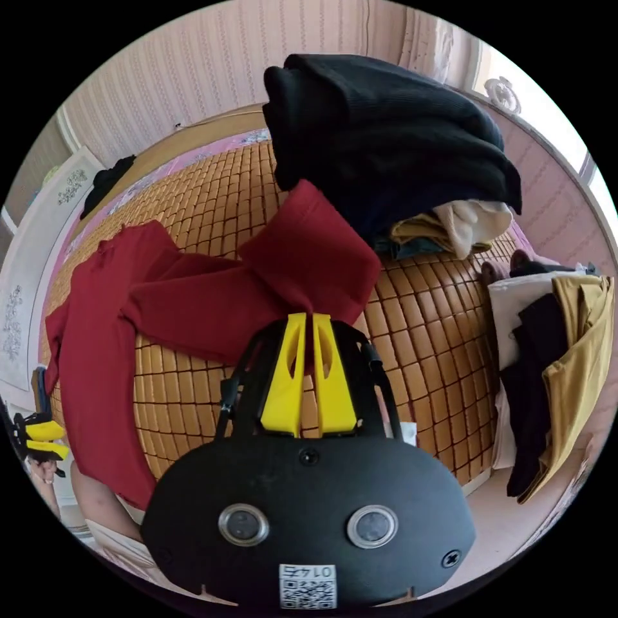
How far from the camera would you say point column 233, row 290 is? 0.165 m or so.
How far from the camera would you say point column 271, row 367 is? 0.079 m or so.
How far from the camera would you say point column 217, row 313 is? 0.160 m or so.
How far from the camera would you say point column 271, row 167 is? 0.253 m or so.
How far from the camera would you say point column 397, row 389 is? 0.144 m or so.
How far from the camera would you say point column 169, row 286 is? 0.163 m or so.
